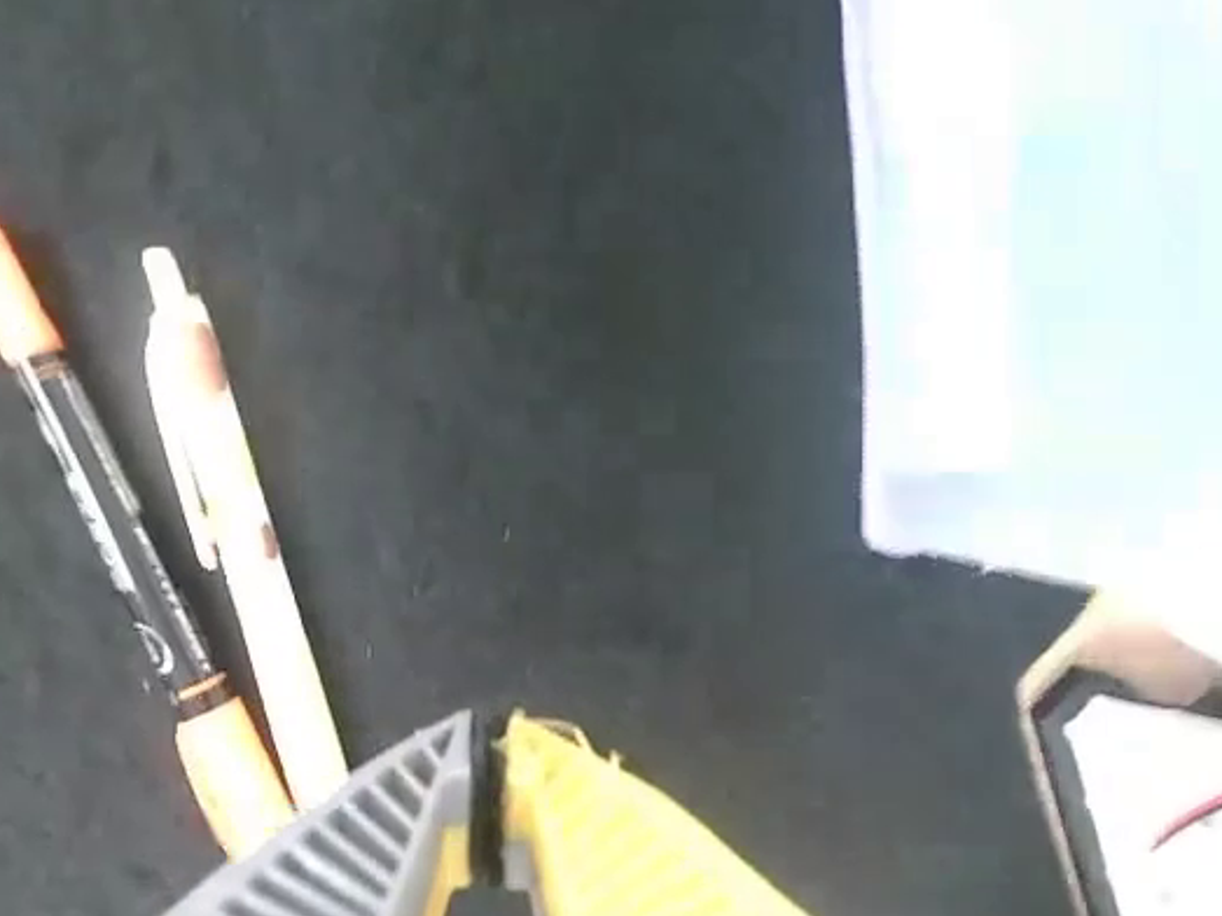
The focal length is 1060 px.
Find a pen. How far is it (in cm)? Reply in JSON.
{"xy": [197, 412], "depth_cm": 20.6}
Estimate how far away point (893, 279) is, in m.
0.203
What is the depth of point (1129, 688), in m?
0.209
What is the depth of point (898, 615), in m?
0.212
